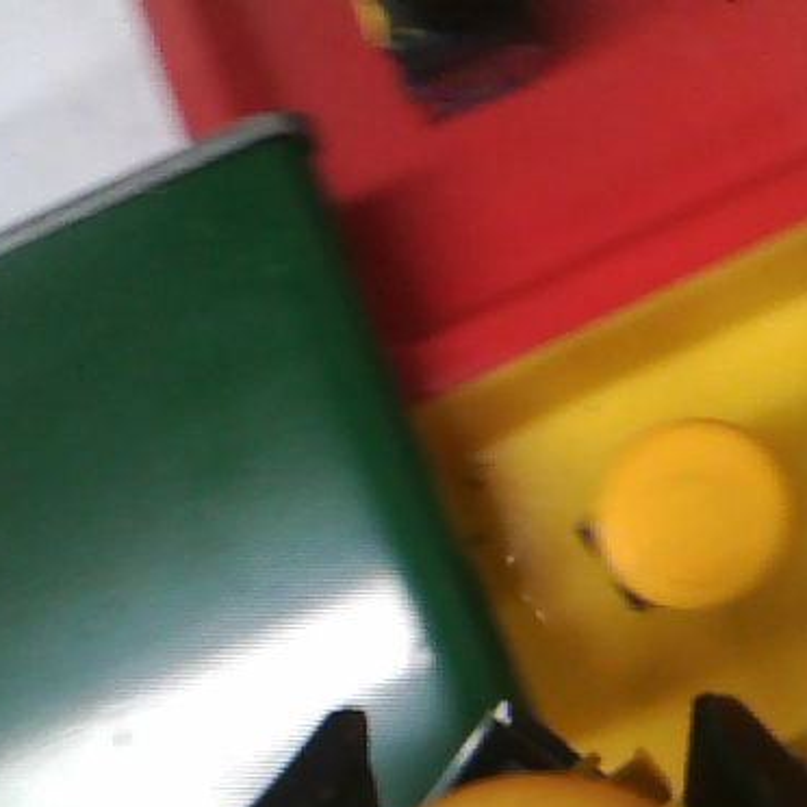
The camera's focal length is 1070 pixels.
### distance from camera to the yellow button located at (693,510), in metres?
0.209 meters.

### How wide does the hand have to open to take the yellow button located at (693,510), in metres?
0.036 meters.

### Camera distance of the red tray, in metres?
0.292 meters.

